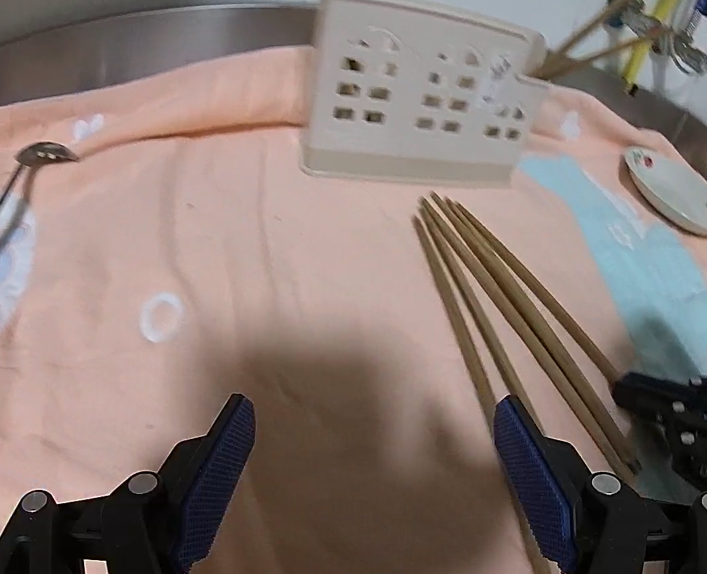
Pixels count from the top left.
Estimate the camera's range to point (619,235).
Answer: approximately 337 millimeters
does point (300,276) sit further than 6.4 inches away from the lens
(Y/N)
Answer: Y
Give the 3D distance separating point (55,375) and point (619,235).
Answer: approximately 455 millimeters
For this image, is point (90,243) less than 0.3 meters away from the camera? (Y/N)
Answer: Y
